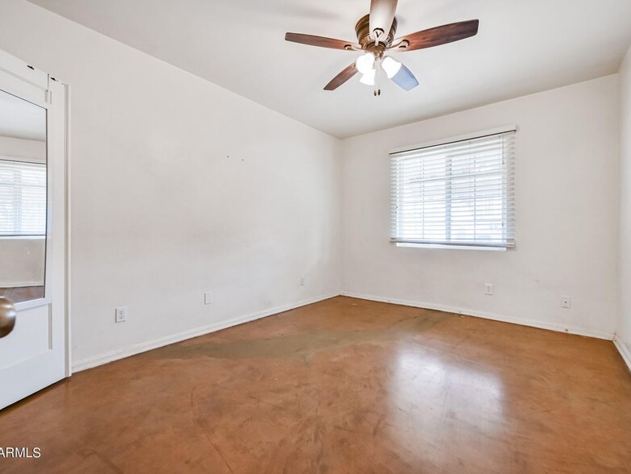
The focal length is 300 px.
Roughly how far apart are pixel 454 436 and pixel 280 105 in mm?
3475

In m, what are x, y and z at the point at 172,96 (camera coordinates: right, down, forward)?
(-1.30, -1.28, 2.74)

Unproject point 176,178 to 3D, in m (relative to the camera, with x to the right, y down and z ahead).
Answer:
(-1.28, -0.54, 2.78)

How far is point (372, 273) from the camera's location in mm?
4489

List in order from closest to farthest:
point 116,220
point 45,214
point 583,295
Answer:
point 45,214 → point 116,220 → point 583,295

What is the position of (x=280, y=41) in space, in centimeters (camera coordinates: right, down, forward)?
(-27, -153, 236)

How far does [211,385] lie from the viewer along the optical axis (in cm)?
201

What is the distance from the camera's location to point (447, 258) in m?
3.79

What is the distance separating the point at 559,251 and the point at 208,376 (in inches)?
139

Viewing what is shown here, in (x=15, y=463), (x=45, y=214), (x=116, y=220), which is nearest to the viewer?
(x=15, y=463)

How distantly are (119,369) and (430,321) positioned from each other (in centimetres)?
300

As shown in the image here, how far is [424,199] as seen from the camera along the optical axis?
3943 millimetres

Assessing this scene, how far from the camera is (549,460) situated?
1326mm

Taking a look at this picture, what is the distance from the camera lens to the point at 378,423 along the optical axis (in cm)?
159

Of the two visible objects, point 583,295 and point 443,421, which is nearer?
point 443,421

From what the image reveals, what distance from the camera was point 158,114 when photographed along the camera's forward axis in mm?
2653

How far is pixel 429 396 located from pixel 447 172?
9.08ft

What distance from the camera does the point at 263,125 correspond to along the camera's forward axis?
361 centimetres

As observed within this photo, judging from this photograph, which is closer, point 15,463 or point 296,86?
point 15,463

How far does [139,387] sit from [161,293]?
895 millimetres

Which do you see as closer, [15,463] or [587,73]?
[15,463]

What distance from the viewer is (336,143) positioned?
4.77m

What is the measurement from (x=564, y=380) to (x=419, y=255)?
2.14 metres
